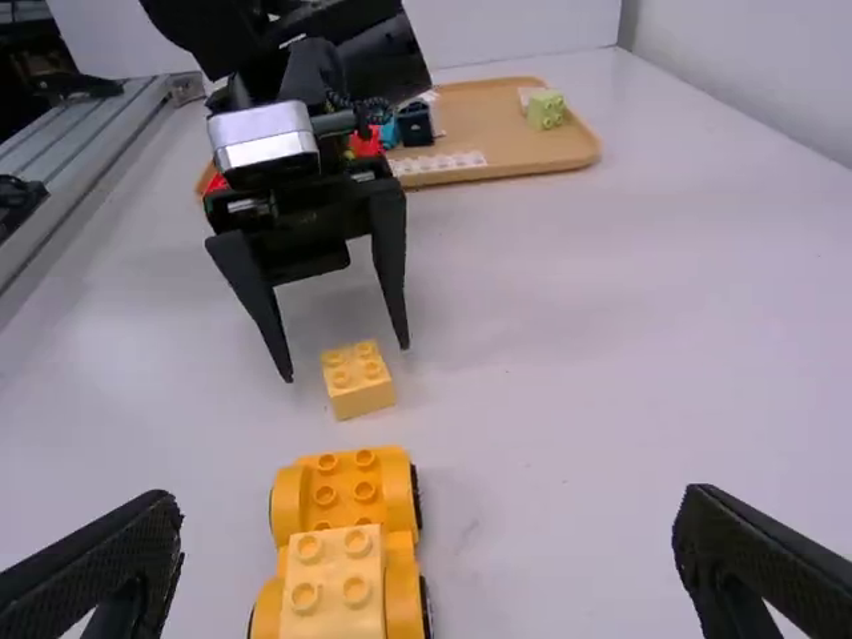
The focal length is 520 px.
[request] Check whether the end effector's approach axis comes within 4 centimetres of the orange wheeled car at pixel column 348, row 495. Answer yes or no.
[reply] No.
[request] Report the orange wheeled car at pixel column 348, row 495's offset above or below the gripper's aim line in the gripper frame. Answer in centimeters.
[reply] 8.1 centimetres down.
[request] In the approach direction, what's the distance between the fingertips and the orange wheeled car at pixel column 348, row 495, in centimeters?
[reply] 8.9 centimetres.
